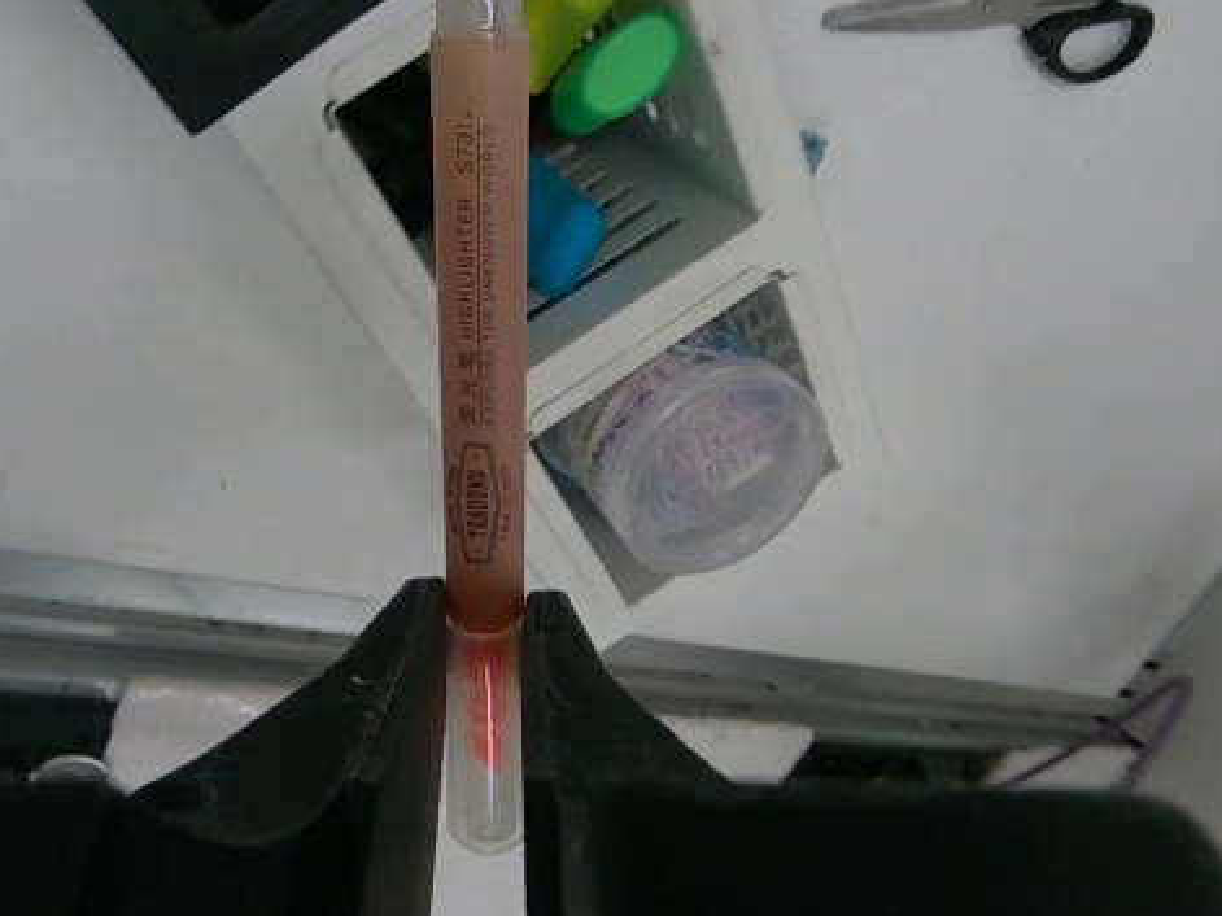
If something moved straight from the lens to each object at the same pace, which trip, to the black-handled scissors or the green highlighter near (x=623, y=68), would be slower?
the black-handled scissors
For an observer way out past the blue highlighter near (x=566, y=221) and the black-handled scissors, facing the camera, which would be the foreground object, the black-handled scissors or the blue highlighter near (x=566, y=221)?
the black-handled scissors
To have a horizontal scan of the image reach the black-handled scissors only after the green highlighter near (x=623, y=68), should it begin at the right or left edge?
left
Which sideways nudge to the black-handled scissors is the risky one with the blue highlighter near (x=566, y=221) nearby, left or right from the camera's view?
left
